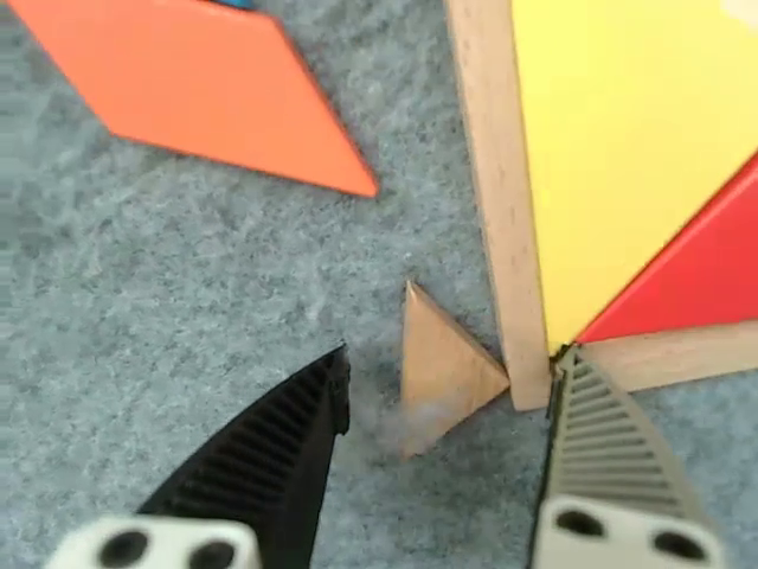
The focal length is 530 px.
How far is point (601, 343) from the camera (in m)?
0.118
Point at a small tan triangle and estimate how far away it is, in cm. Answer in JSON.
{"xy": [441, 369], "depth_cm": 11.6}
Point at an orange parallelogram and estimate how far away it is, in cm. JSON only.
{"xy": [203, 83], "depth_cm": 8.9}
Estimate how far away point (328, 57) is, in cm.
9.6
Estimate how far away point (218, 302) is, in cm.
11.8
